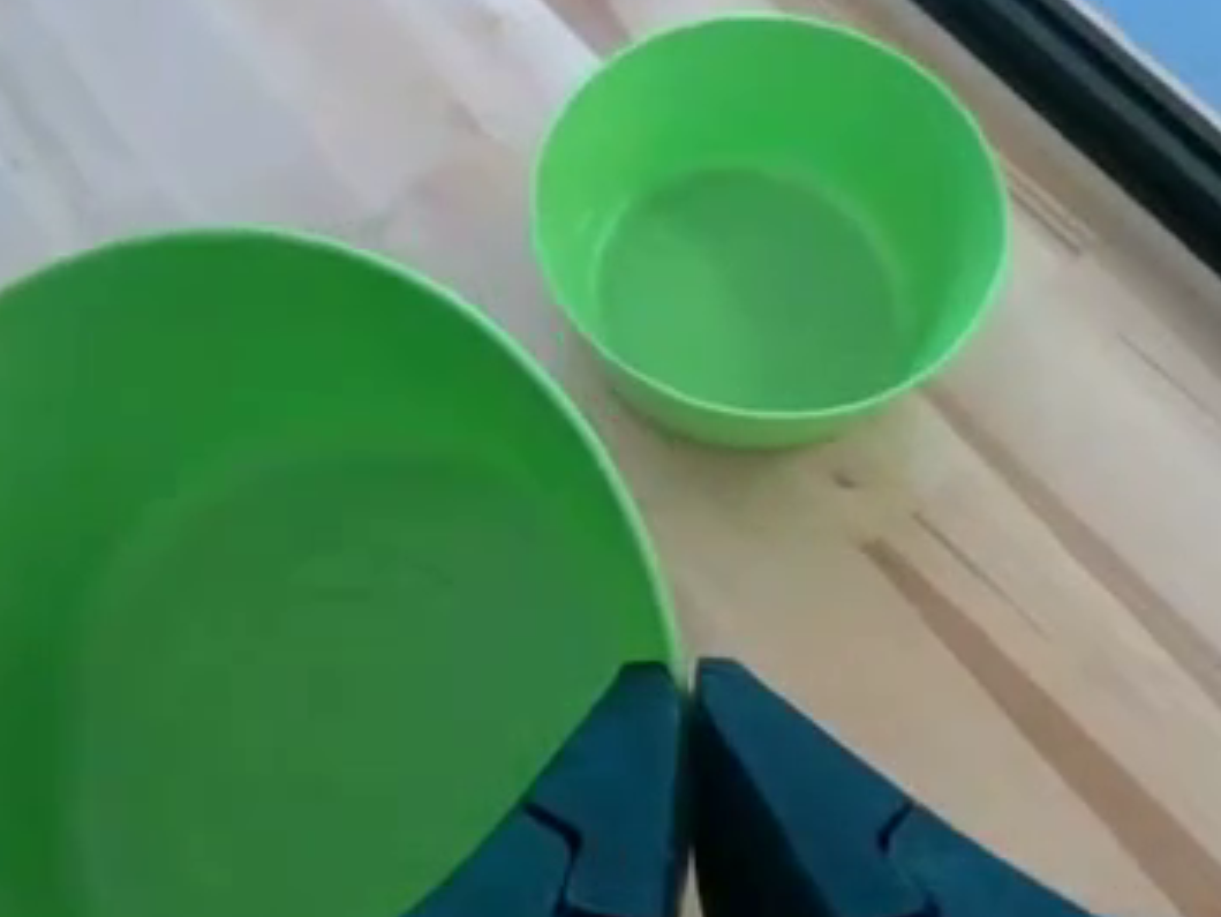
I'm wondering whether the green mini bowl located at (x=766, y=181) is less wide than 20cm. yes
